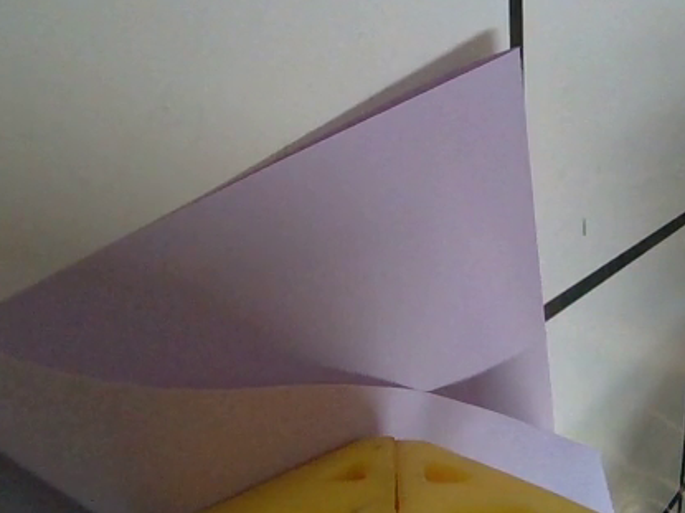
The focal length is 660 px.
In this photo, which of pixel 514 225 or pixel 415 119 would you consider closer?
pixel 415 119

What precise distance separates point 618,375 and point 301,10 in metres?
0.125

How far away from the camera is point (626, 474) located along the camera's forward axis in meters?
0.175

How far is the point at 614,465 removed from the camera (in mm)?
167

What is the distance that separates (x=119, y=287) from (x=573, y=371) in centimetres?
10.6

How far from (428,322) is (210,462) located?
1.53 inches

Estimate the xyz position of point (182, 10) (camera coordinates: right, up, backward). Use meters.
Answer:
(-0.016, 0.024, -0.064)

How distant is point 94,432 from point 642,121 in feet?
0.421

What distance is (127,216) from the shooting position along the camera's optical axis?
0.209 feet

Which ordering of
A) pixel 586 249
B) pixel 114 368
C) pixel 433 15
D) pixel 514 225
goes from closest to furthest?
1. pixel 114 368
2. pixel 433 15
3. pixel 514 225
4. pixel 586 249

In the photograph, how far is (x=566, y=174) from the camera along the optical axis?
0.400 feet

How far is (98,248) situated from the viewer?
62 mm

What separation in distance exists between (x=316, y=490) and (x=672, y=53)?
131 mm

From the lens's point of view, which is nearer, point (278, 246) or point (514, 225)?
point (278, 246)

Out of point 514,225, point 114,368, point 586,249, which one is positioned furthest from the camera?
point 586,249

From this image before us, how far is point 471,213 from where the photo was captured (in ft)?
0.336

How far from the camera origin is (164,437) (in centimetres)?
7.1

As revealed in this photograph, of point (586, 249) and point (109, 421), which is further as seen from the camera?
point (586, 249)

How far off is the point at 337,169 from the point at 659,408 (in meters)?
0.149

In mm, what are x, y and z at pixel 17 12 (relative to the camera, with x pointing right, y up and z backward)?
(-27, 20, -54)

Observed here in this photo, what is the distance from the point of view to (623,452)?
0.170 metres

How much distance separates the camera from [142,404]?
0.226 feet

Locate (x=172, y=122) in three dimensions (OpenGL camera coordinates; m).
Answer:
(-0.017, 0.013, -0.065)
